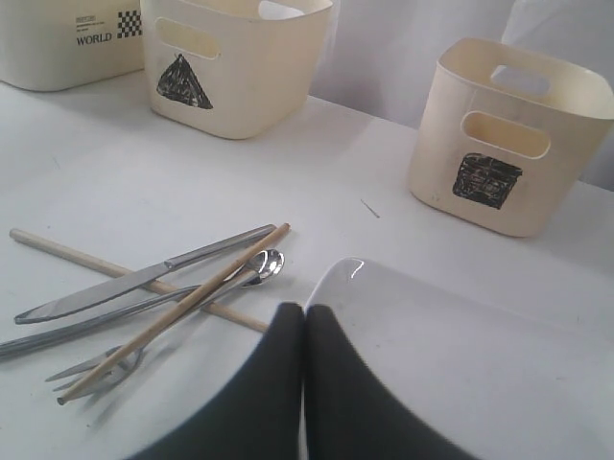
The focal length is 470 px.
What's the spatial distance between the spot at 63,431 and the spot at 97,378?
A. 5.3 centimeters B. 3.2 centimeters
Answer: B
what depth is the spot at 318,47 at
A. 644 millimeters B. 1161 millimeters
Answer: A
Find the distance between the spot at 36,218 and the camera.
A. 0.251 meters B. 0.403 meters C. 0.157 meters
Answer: B
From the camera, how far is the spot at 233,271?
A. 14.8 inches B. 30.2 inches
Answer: A
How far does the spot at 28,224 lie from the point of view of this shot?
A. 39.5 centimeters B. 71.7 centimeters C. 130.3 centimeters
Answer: A
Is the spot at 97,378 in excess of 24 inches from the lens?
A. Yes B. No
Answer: B
